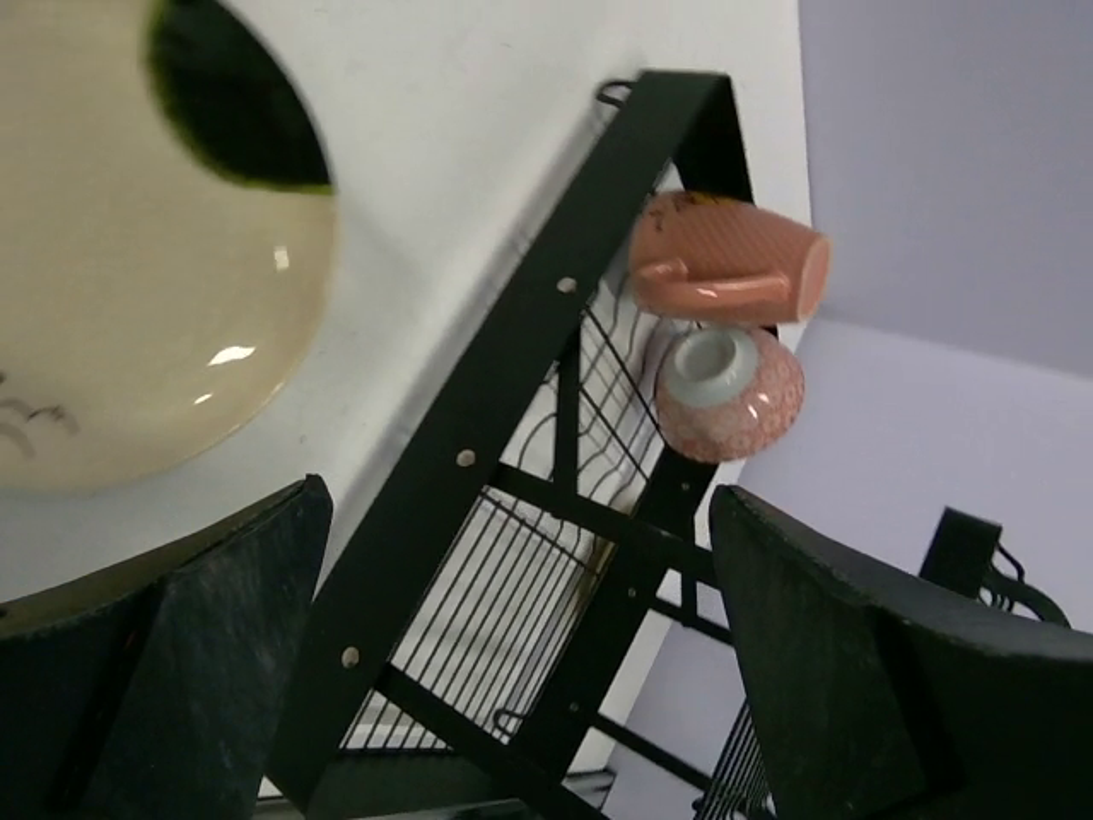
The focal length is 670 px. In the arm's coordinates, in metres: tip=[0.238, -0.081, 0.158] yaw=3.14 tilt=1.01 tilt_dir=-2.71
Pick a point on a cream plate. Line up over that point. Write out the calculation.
Cream plate: pixel (164, 294)
Going straight down, the gripper lands at: (168, 338)
Error right in the picture ≈ 0.003 m
Error up in the picture ≈ 0.014 m
Picture right, in the arm's axes = (cos(yaw), sin(yaw)) = (cos(3.14), sin(3.14)) = (-1.000, 0.002)
Picture up, in the arm's axes = (-sin(yaw), cos(yaw)) = (-0.002, -1.000)
Move = error right × picture right + error up × picture up = 0.003 × (-1.000, 0.002) + 0.014 × (-0.002, -1.000) = (-0.003, -0.014) m
Goal = tip + move = (0.238, -0.081) + (-0.003, -0.014) = (0.235, -0.095) m
Length of the move = √((-0.003)² + (-0.014)²) = 0.014 m
Already lined up (within 0.02 m)? 0.014 < 0.02, so yes
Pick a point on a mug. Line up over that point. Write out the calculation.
Mug: pixel (723, 260)
Going straight down, the gripper lands at: (168, 338)
Error right in the picture ≈ 0.272 m
Error up in the picture ≈ -0.024 m (measured in the arm's xy plane; from this camera angle, the point appears above the landing spot)
Picture right, in the arm's axes = (cos(yaw), sin(yaw)) = (cos(3.14), sin(3.14)) = (-1.000, 0.002)
Picture up, in the arm's axes = (-sin(yaw), cos(yaw)) = (-0.002, -1.000)
Move = error right × picture right + error up × picture up = 0.272 × (-1.000, 0.002) + (-0.024) × (-0.002, -1.000) = (-0.272, 0.025) m
Goal = tip + move = (0.238, -0.081) + (-0.272, 0.025) = (-0.034, -0.056) m
Length of the move = √((-0.272)² + 0.025²) = 0.273 m
Already lined up (within 0.02 m)? 0.273 ≥ 0.02, so no
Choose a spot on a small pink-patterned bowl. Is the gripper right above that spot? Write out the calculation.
Small pink-patterned bowl: pixel (730, 385)
Going straight down, the gripper lands at: (168, 338)
Error right in the picture ≈ 0.322 m
Error up in the picture ≈ -0.125 m
Picture right, in the arm's axes = (cos(yaw), sin(yaw)) = (cos(3.14), sin(3.14)) = (-1.000, 0.002)
Picture up, in the arm's axes = (-sin(yaw), cos(yaw)) = (-0.002, -1.000)
Move = error right × picture right + error up × picture up = 0.322 × (-1.000, 0.002) + (-0.125) × (-0.002, -1.000) = (-0.322, 0.126) m
Goal = tip + move = (0.238, -0.081) + (-0.322, 0.126) = (-0.084, 0.045) m
Length of the move = √((-0.322)² + 0.126²) = 0.346 m
Lined up (within 0.02 m)? 0.346 ≥ 0.02, so no
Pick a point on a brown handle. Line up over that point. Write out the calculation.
Brown handle: pixel (666, 291)
Going straight down, the gripper lands at: (168, 338)
Error right in the picture ≈ 0.234 m
Error up in the picture ≈ -0.035 m (measured in the arm's xy plane; from this camera angle, the point appears above the landing spot)
Picture right, in the arm's axes = (cos(yaw), sin(yaw)) = (cos(3.14), sin(3.14)) = (-1.000, 0.002)
Picture up, in the arm's axes = (-sin(yaw), cos(yaw)) = (-0.002, -1.000)
Move = error right × picture right + error up × picture up = 0.234 × (-1.000, 0.002) + (-0.035) × (-0.002, -1.000) = (-0.234, 0.035) m
Goal = tip + move = (0.238, -0.081) + (-0.234, 0.035) = (0.004, -0.046) m
Length of the move = √((-0.234)² + 0.035²) = 0.237 m
Already lined up (within 0.02 m)? 0.237 ≥ 0.02, so no
